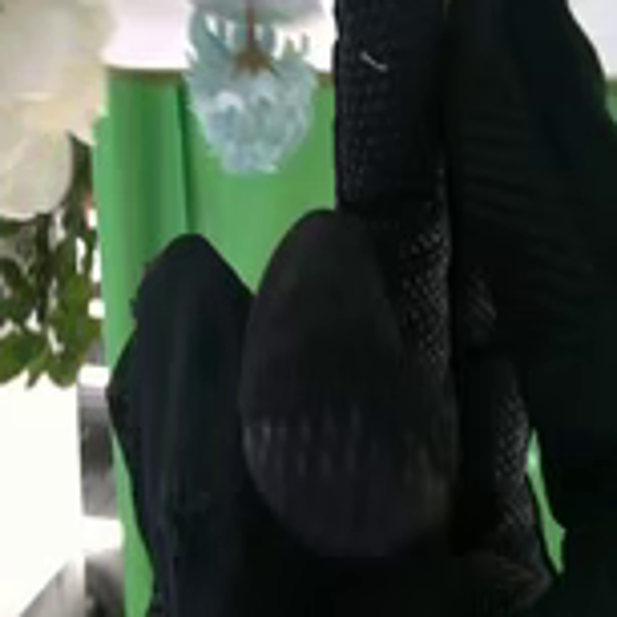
Point (26,401) sits deeper in the scene than point (118,328), by 156 cm.
The direct distance between point (252,187) and point (260,235) works out to 7 cm.
From where the picture was taken, point (30,405) is about 288 cm away.
Out of point (260,235) and point (18,546), closest to the camera is point (260,235).
The estimated depth of point (252,187) from the camera is 120 cm.
The actual distance between point (30,405) and point (308,187) is close to 247 cm.
In this image, the depth of point (308,187) is roughly 115 cm.
